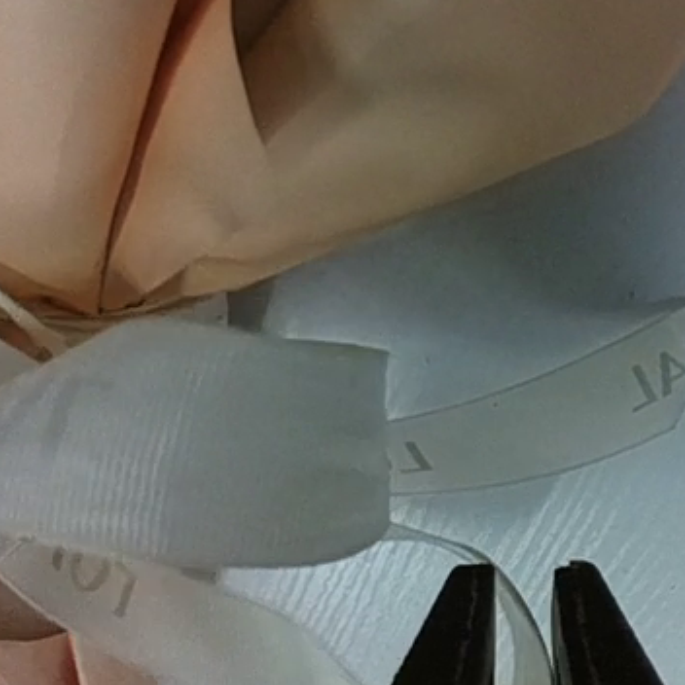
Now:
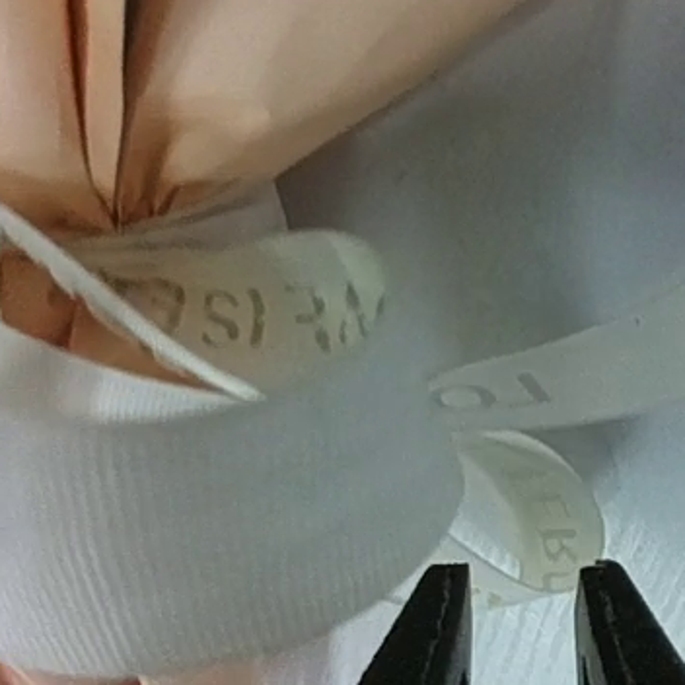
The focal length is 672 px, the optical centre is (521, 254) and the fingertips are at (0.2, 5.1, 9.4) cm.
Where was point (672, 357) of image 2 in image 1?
[517, 438]
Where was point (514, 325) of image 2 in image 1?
[397, 404]
